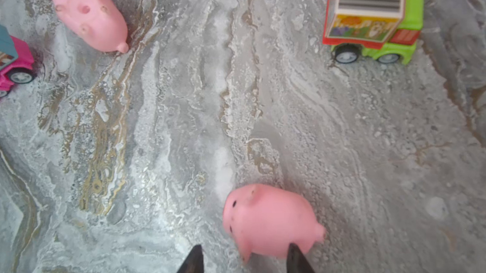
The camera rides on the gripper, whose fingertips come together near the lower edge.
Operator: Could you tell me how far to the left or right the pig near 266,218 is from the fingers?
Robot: Right: 1.0 cm.
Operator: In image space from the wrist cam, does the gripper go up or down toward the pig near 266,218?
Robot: Up.
